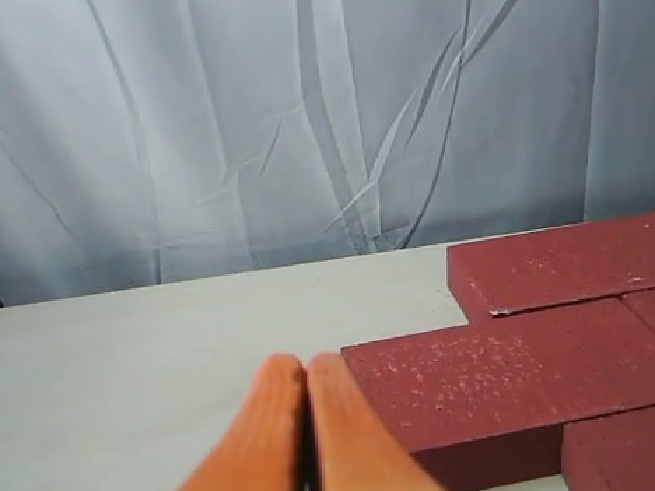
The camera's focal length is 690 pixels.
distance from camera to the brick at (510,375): 0.521 m
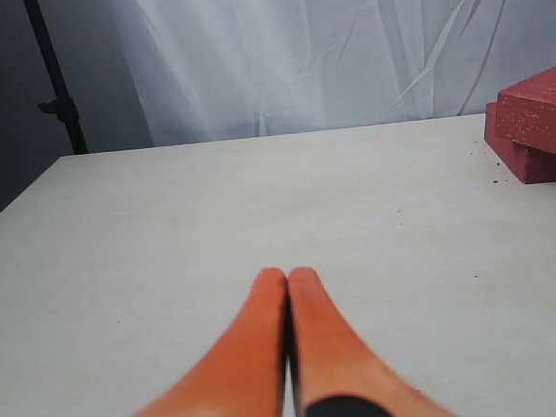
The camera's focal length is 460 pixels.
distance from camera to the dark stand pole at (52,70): 0.746 m
